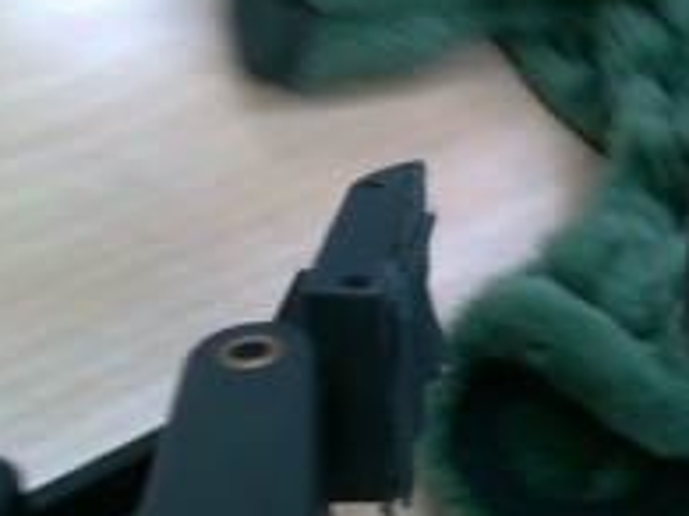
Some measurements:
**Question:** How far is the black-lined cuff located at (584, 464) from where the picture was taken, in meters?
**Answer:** Maybe 0.129m.

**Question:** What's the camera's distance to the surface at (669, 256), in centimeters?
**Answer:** The camera is 13.6cm from the surface at (669, 256).

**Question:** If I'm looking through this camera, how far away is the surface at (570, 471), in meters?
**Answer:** 0.129m from the camera.

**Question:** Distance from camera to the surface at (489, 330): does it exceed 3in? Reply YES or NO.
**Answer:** YES

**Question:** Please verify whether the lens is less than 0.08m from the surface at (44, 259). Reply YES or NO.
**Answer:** NO

